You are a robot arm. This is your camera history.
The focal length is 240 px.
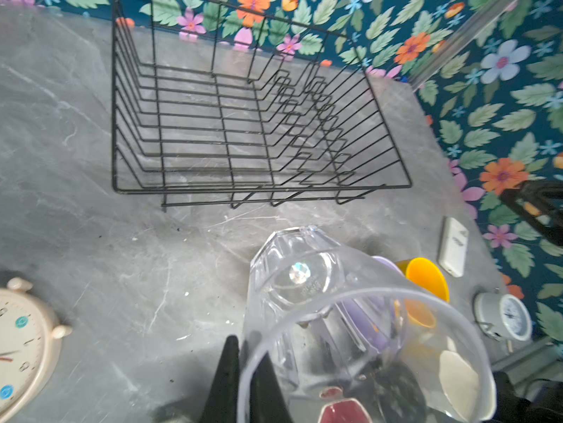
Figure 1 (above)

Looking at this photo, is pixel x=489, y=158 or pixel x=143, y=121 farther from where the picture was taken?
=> pixel x=489, y=158
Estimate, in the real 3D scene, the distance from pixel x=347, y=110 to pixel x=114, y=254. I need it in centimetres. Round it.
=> 59 cm
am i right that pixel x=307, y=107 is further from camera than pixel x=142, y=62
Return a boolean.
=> true
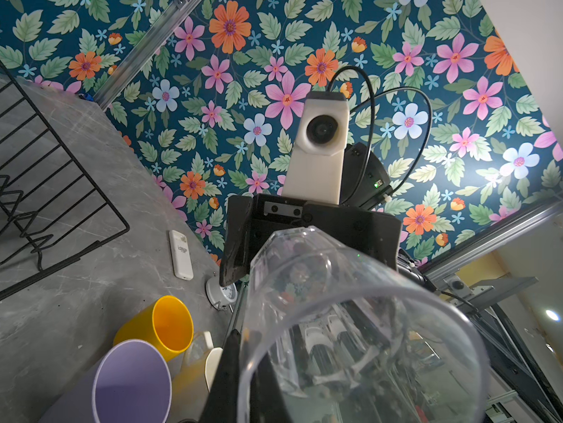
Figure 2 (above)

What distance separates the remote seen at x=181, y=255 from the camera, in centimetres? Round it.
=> 57 cm
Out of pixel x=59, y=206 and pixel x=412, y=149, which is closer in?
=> pixel x=59, y=206
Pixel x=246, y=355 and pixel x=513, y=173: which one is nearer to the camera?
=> pixel x=246, y=355
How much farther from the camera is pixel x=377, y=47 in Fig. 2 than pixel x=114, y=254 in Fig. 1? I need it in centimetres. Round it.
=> 38 cm
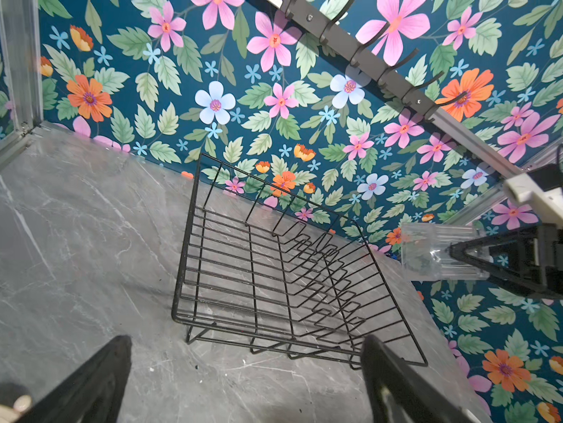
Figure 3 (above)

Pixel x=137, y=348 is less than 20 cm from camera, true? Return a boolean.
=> false
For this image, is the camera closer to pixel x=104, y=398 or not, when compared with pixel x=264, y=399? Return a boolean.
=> true
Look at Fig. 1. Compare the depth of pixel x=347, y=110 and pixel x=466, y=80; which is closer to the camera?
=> pixel x=347, y=110
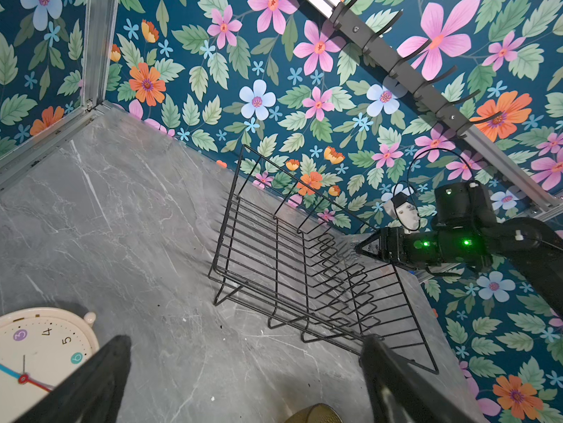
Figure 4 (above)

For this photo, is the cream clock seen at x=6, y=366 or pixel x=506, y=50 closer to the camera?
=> the cream clock seen at x=6, y=366
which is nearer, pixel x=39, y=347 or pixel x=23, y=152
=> pixel x=39, y=347
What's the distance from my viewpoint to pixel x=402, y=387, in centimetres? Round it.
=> 7 cm
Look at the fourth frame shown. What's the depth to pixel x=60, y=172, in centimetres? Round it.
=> 35 cm
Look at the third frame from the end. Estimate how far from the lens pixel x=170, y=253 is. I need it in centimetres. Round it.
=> 56 cm
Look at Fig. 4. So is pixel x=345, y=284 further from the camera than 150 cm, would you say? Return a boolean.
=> false
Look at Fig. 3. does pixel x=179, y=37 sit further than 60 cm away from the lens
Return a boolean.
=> false
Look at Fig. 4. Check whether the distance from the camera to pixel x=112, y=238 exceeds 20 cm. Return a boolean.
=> true
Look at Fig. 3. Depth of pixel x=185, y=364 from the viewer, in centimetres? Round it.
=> 32 cm
